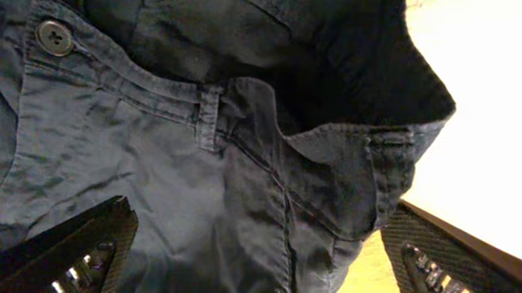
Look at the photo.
> Point to the belt-looped waistband.
(211, 106)
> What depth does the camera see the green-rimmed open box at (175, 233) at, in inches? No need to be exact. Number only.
Not found.
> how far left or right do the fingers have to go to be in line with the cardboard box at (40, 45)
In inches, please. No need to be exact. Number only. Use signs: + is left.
Not visible.
